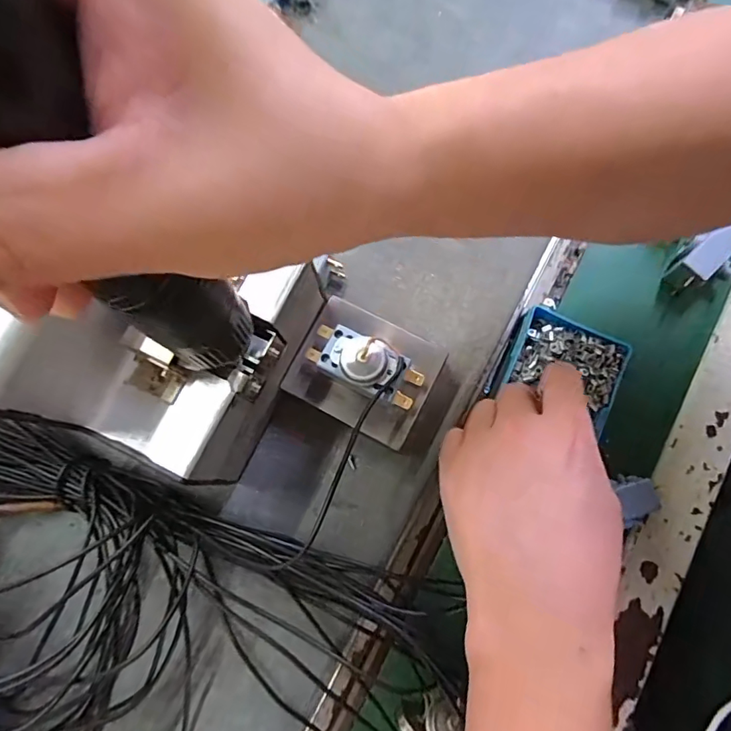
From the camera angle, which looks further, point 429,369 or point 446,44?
point 446,44

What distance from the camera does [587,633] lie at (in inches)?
7.59

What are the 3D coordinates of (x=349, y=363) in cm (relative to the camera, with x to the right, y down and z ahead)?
(-0.9, -0.1, 27.6)

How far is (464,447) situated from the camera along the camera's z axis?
0.845 feet

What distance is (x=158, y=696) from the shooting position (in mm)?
283

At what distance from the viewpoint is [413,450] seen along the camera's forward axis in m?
0.307

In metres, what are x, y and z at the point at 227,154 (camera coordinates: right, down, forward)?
(-0.025, -0.038, 0.091)

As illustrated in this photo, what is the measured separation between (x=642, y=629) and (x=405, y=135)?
321 millimetres

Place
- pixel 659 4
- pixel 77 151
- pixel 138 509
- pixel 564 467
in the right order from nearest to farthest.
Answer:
pixel 77 151
pixel 564 467
pixel 138 509
pixel 659 4

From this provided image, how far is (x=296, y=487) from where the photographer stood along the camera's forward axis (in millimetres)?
309

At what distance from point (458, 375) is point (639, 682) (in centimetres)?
21.1

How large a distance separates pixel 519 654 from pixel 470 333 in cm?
18.7

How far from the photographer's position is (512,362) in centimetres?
32.0

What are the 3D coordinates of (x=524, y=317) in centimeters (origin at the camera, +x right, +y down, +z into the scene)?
(10.5, -3.2, 32.9)

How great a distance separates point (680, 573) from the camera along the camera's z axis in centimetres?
30.9

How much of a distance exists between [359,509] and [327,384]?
0.258 feet

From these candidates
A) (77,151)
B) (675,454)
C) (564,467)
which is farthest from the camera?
(675,454)

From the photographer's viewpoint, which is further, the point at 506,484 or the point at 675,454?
the point at 675,454

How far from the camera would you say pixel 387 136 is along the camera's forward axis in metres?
0.126

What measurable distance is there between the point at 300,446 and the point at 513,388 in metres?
0.136

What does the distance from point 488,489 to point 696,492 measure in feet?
0.591

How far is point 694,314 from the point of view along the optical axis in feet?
1.167

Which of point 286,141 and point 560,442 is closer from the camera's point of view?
point 286,141
